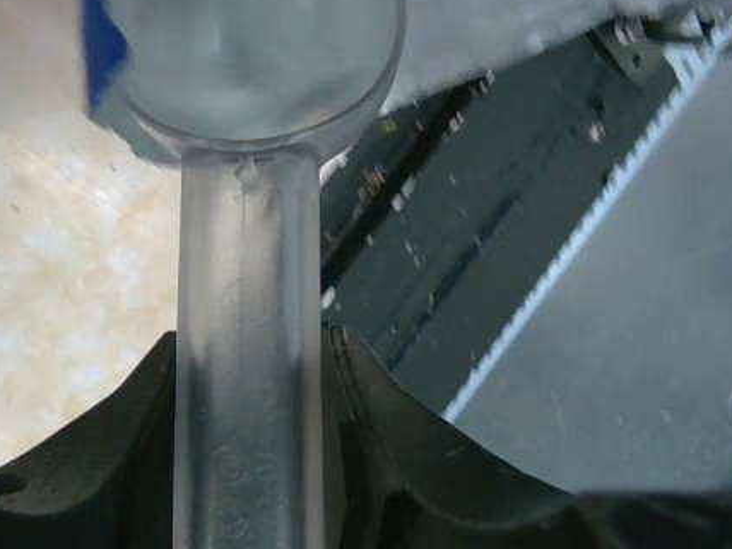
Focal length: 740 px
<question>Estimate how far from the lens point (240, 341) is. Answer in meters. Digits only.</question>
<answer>0.118</answer>
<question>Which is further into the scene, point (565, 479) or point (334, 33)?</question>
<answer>point (565, 479)</answer>
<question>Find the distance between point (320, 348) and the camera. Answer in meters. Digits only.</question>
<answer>0.139</answer>
